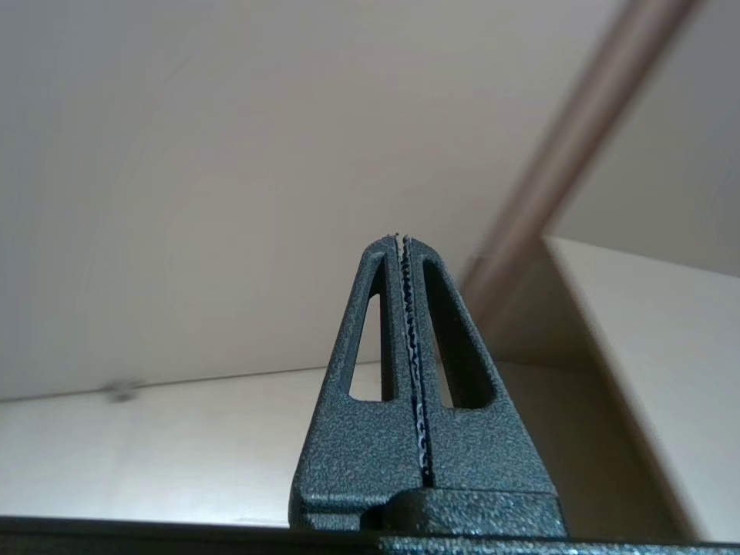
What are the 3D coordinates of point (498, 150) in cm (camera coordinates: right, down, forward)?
(17.9, -17.9, 70.3)

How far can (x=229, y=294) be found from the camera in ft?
2.513

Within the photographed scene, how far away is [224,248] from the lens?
699 mm

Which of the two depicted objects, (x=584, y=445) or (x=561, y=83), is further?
(x=584, y=445)

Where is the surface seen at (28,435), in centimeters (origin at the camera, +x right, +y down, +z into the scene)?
(-53.9, 24.9, 74.8)

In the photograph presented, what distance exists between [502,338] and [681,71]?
22.70 inches

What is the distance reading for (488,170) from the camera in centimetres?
72.9

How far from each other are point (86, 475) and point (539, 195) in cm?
81.6

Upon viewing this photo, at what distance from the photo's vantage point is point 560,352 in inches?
42.04

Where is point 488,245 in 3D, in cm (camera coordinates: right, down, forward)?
(20.1, -5.6, 86.0)

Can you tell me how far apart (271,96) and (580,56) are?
386 millimetres

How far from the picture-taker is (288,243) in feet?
2.387

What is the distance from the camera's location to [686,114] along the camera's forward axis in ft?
2.113

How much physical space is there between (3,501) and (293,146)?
2.149 ft

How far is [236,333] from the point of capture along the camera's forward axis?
83.7cm

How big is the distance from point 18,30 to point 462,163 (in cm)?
53.2

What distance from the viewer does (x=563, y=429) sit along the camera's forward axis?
986 millimetres

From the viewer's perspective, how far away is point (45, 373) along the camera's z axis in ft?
2.511

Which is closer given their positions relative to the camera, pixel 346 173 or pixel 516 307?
pixel 346 173

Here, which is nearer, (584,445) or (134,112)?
(134,112)

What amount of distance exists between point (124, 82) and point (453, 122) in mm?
393
